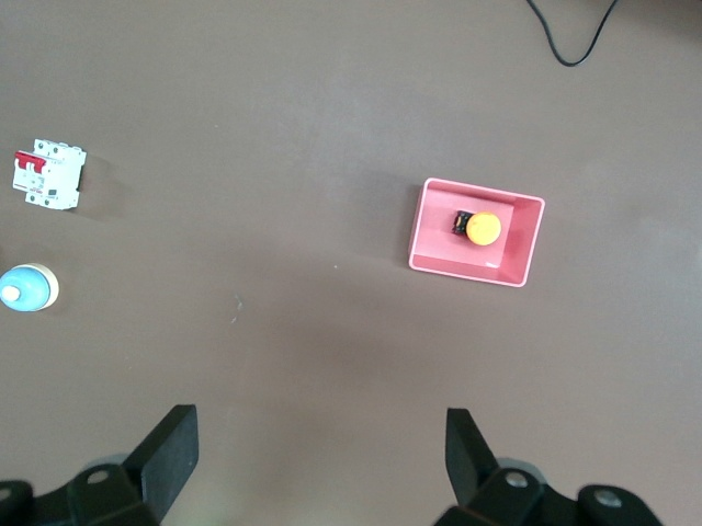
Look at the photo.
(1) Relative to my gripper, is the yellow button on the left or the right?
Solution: I'm going with right.
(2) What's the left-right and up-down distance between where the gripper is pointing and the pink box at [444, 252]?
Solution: The offset is 0.137 m right and 0.028 m up.
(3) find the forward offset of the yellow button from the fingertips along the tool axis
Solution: It's 0.332 m.
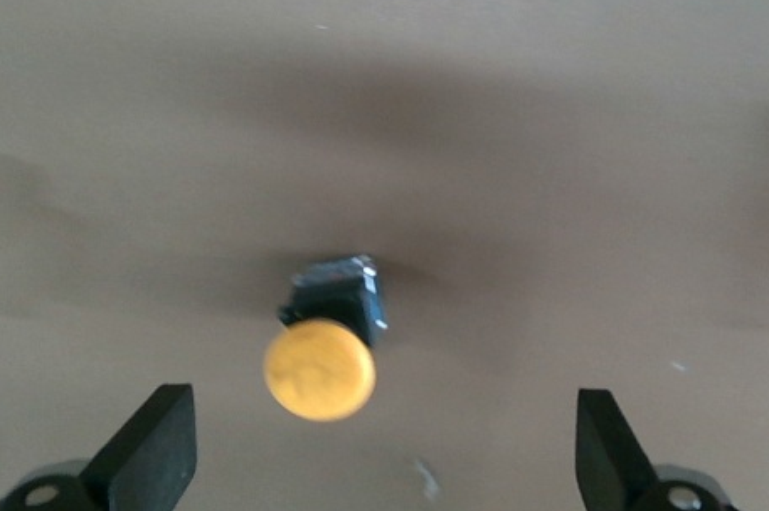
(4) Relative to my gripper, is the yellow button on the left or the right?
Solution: I'm going with left.
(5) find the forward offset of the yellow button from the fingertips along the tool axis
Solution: It's 0.068 m.
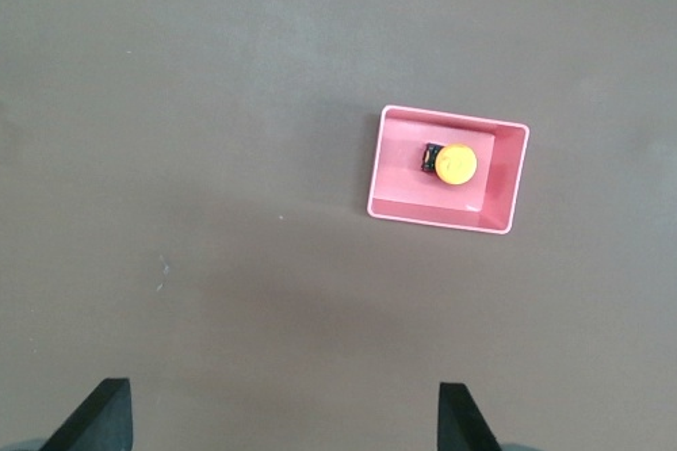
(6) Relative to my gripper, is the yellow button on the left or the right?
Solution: I'm going with right.
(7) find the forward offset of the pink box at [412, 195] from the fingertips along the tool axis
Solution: It's 0.421 m.
